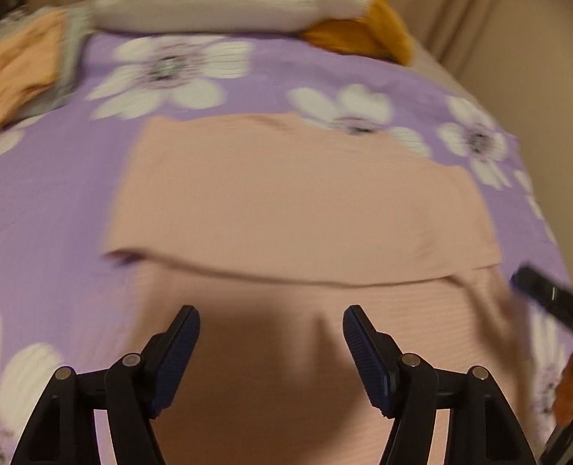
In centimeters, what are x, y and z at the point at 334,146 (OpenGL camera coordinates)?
(5.5, 10.0, -28.1)

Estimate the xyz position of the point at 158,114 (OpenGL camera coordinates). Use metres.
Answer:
(-0.149, 0.142, -0.253)

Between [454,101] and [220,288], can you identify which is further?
[454,101]

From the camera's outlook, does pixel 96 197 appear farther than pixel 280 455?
Yes

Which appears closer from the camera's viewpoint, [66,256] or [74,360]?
[74,360]

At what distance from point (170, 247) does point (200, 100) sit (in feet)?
0.713

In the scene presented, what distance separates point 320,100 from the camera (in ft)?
1.113

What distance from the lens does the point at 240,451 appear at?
0.340 ft

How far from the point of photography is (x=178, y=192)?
0.191 meters

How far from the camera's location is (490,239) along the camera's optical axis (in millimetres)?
249

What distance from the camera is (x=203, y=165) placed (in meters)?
0.214

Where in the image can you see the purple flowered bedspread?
(33, 216)

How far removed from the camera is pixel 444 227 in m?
0.242

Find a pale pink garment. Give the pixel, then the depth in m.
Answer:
(287, 206), 0.213 m

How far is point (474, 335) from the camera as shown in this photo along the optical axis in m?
0.179

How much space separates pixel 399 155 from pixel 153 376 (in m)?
0.346

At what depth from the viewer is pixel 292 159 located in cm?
25.0

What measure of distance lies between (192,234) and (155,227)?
0.029 metres

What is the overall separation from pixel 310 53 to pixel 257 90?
11.6 cm
